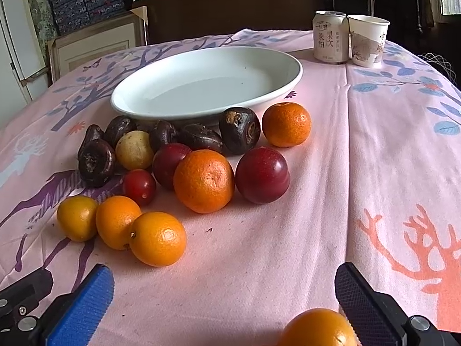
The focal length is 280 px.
Is the small red tomato seen at [138, 183] neither left of the centre nor in the exact middle of the photo? No.
Pushed sideways the short way to the frame's border, which border does the small red tomato seen at [138, 183] hit, left or right? Left.
With a dark bar growing down from the image's top, would the small red tomato seen at [138, 183] stay uncovered longer than the smaller orange seen at [287, 120]? Yes.
Scanning this photo from bottom to top, which of the smaller orange seen at [287, 120] or the small red tomato seen at [138, 183] do you reach last? The smaller orange.
